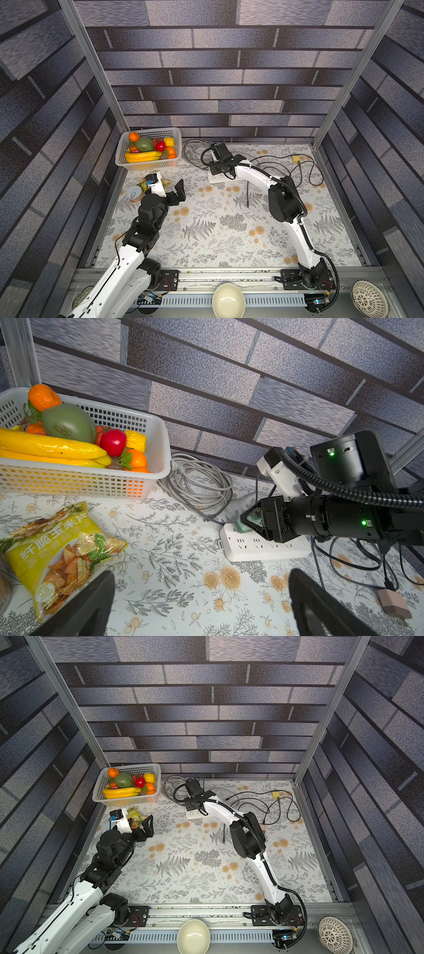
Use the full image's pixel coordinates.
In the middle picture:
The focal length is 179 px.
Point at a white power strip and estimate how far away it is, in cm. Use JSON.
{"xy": [264, 547], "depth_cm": 39.3}
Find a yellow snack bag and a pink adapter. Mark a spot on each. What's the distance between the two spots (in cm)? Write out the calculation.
Yellow snack bag: pixel (63, 552), depth ≈ 25.5 cm
Pink adapter: pixel (394, 604), depth ≈ 39.3 cm
Gap in the image plane ≈ 64.4 cm
Depth gap = 39.3 − 25.5 = 13.8 cm
Total distance = √(gap in the image plane² + depth gap²) = √(64.4² + 13.8²) = 65.9 cm
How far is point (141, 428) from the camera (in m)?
0.525
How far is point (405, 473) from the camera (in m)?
0.666
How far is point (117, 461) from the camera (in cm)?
41.3
